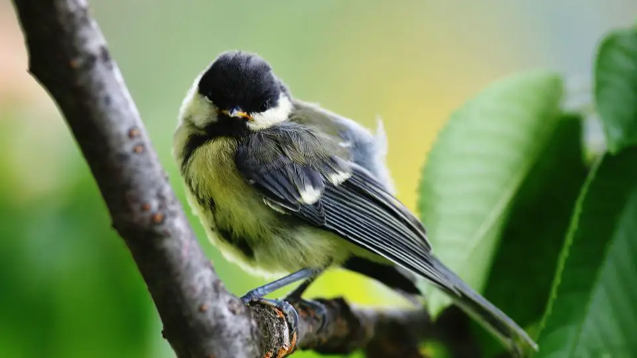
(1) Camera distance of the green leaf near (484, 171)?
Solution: 0.247 meters
